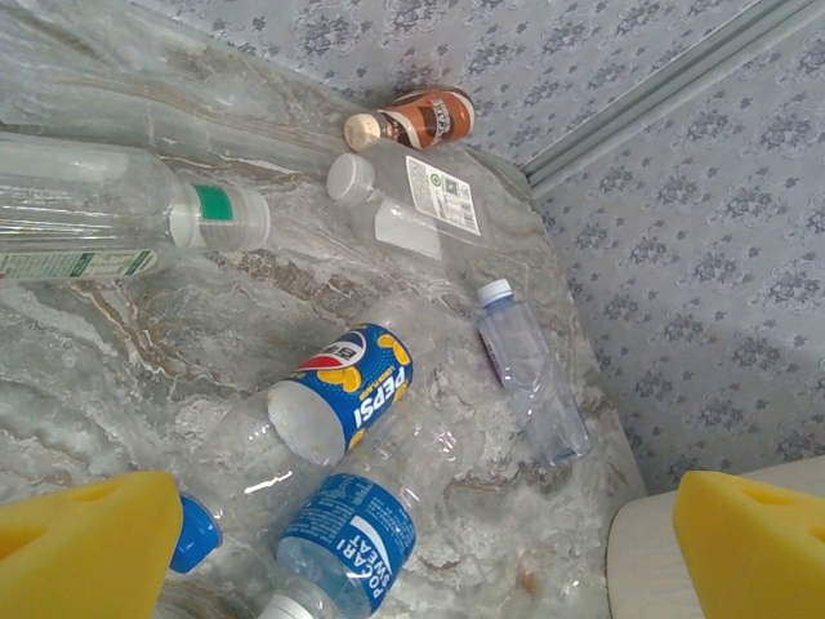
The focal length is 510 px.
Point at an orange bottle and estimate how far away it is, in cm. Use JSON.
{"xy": [431, 116], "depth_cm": 50.6}
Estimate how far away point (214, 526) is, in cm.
22.2
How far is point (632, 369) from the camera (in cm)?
71.0
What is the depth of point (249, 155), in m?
0.39
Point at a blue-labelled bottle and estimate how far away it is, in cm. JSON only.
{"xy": [348, 542], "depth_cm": 24.8}
